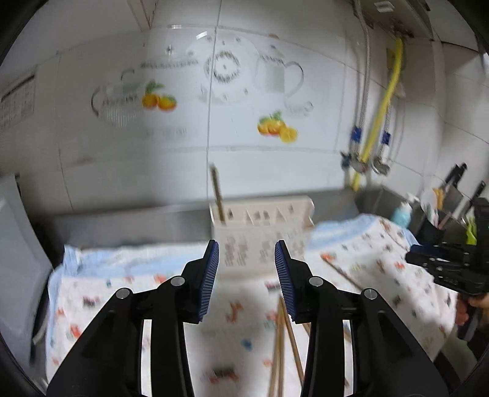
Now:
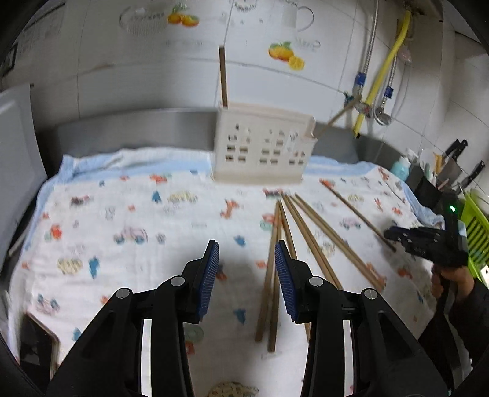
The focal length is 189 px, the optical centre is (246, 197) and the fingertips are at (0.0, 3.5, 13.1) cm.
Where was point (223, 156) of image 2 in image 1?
[223, 262]
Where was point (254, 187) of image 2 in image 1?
[256, 282]
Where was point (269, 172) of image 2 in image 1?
[269, 267]
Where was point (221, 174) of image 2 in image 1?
[223, 275]
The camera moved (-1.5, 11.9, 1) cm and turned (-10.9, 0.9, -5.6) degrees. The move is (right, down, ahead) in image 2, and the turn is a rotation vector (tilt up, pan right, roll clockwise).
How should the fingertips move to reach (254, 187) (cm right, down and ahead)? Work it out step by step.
Match in image 1: (256, 282)
Lens distortion: too large to triangulate
Depth by eye ≈ 36.2 cm
Right of the camera = (x − centre x) × depth / focal length = (254 − 246) × 36.2 / 189 = 1.5 cm
Down from the camera = (y − centre y) × depth / focal length = (187 − 197) × 36.2 / 189 = -1.9 cm
Offset = (right, down, depth) − fingertips = (1.5, -1.9, 36.2) − (0.0, 3.5, 13.1) = (1.5, -5.4, 23.1) cm
Would the fingertips close on that exact spot? no
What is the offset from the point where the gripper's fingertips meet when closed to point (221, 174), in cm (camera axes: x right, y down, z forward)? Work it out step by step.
Match in image 1: (223, 275)
Lens distortion: too large to triangulate
Depth by eye ≈ 34.6 cm
Right of the camera ≈ -4.7 cm
Down from the camera ≈ -4.4 cm
Offset = (right, down, depth) − fingertips = (-4.7, -4.4, 34.6) − (0.0, 3.5, 13.1) = (-4.7, -7.9, 21.5) cm
Would the fingertips close on that exact spot? no
